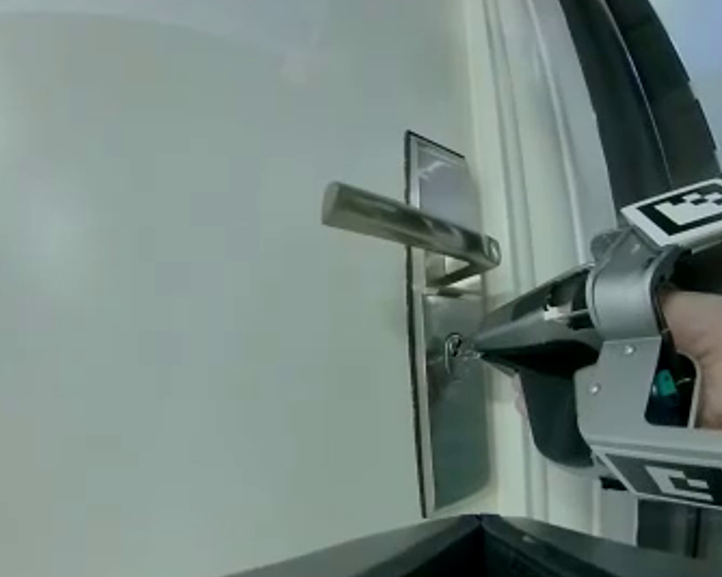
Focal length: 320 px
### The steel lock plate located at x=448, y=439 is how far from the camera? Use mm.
229

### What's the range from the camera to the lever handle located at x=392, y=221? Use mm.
188

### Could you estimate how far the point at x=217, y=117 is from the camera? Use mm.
230

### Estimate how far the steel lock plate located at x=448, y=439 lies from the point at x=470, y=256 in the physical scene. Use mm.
142

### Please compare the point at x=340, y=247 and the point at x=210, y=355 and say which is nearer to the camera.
point at x=210, y=355

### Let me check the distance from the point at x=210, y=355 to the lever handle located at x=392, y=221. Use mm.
128

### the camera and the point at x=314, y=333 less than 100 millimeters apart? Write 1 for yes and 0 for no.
0

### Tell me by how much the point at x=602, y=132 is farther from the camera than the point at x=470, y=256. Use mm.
260

